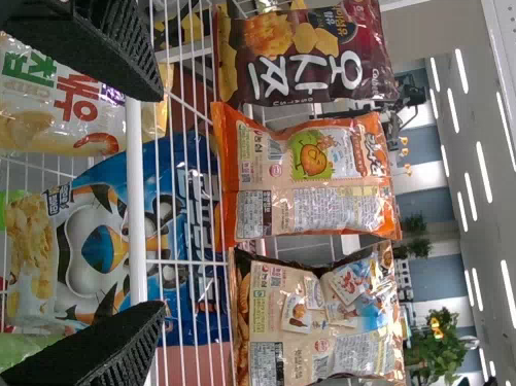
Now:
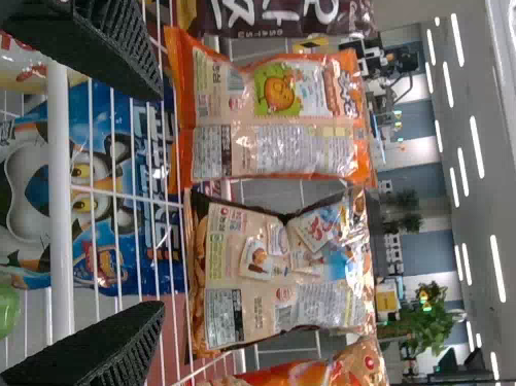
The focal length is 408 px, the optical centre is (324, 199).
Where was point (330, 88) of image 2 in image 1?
[358, 151]
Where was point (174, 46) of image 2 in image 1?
[219, 120]
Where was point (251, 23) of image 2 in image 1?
[286, 93]
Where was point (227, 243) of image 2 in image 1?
[269, 299]
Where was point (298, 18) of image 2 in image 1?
[326, 86]
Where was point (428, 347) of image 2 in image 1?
[441, 376]
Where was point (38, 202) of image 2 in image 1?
[93, 260]
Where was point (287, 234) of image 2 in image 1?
[322, 287]
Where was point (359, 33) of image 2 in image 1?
[382, 95]
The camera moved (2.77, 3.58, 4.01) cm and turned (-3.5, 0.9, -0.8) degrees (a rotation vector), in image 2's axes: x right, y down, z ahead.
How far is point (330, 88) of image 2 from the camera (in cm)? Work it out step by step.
Same point in image 1: (358, 151)
Lens distortion: small
With the camera's turn undone = (358, 151) rotated by (3.5, -0.9, 0.8) degrees = (353, 126)
Disparity in y = 126 - 88 = 38 px
Pixels from centre = 126 - 199 = -73 px
Depth = (focal length · move down - pixels from centre · move ahead) / disparity = (408 · 3.58 - (-73) · 4.01) / 38 = (1460.64 - (-292.73)) / 38 = 1753.37 / 38 = 46.1 cm
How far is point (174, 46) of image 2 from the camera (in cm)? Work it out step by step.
Same point in image 1: (219, 120)
Lens distortion: small
With the camera's turn undone = (219, 120) rotated by (3.5, -0.9, 0.8) degrees = (212, 92)
Disparity in y = 92 - 46 = 46 px
Pixels from centre = 92 - 199 = -107 px
Depth = (focal length · move down - pixels from centre · move ahead) / disparity = (408 · 3.58 - (-107) · 4.01) / 46 = (1460.64 - (-429.07)) / 46 = 1889.71 / 46 = 41.1 cm
